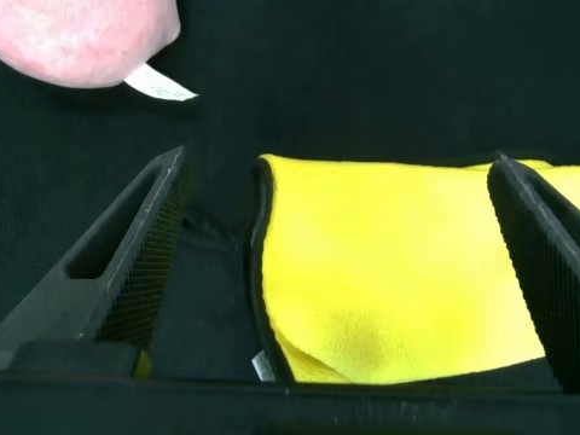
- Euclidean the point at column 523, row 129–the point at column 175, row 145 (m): 0.26
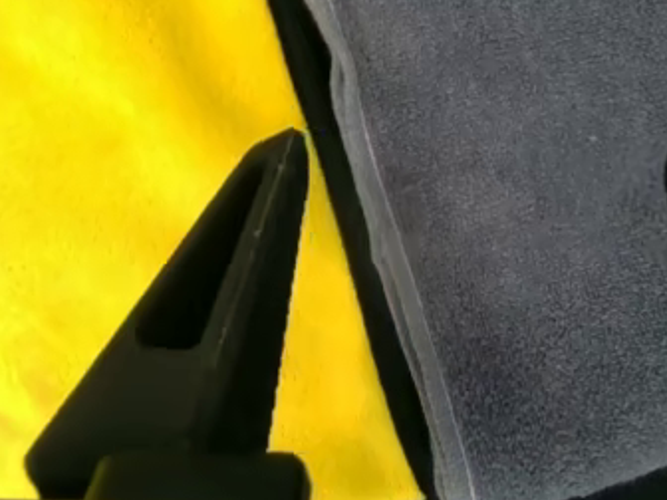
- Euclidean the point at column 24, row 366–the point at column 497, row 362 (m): 0.13
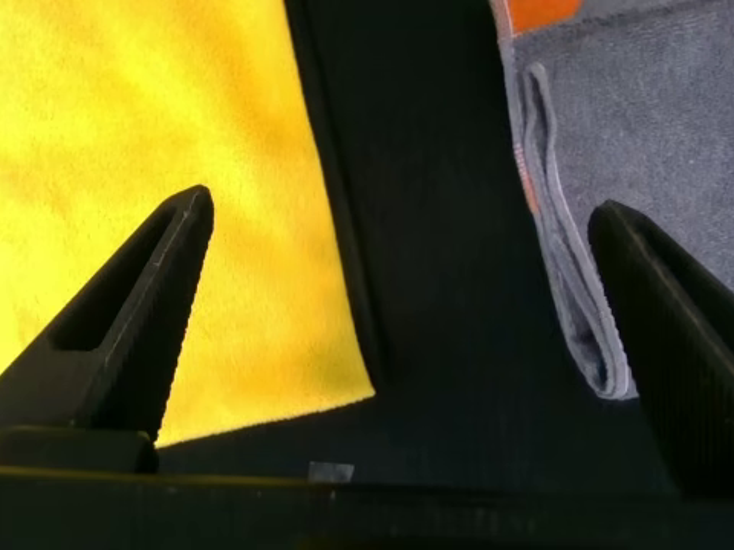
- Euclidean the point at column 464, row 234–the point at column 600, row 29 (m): 0.10
